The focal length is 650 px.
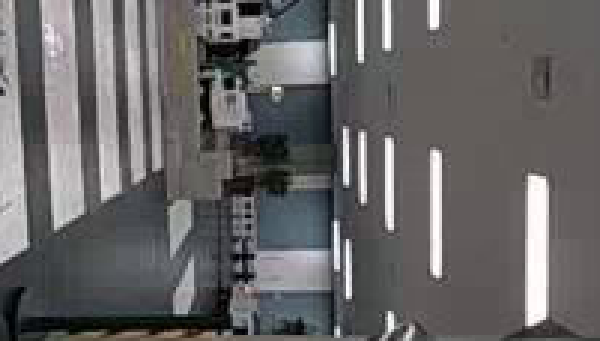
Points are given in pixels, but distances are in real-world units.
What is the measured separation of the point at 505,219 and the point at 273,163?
7712mm

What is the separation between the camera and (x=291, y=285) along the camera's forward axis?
40.672 ft

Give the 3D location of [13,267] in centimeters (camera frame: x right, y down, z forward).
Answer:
(-117.6, 40.2, 251.4)

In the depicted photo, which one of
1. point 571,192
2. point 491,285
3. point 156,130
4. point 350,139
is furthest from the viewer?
point 350,139

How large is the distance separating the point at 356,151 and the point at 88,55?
8.16 metres

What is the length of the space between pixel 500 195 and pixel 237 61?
5945mm

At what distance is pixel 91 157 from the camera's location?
146.66 inches

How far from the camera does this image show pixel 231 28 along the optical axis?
30.434 feet

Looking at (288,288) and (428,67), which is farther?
(288,288)

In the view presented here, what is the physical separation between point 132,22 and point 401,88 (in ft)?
12.93

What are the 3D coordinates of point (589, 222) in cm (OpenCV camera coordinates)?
(145.5, 26.7, 362.7)

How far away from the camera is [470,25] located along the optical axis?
17.948ft

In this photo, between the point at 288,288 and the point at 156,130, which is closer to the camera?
the point at 156,130

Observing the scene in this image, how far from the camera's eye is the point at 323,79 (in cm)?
1211.1

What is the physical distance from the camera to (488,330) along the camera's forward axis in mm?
5223

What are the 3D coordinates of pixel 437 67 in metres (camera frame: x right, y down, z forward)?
(1.257, -0.979, 6.443)

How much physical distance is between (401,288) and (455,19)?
370.7 cm

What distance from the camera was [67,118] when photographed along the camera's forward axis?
10.813 ft

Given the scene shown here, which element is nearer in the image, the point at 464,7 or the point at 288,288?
the point at 464,7

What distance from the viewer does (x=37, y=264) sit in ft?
9.20

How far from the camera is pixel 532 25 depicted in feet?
13.97

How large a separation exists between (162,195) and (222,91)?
330.1 cm

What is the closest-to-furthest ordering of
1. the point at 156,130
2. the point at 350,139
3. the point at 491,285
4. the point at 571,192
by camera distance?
the point at 571,192
the point at 491,285
the point at 156,130
the point at 350,139
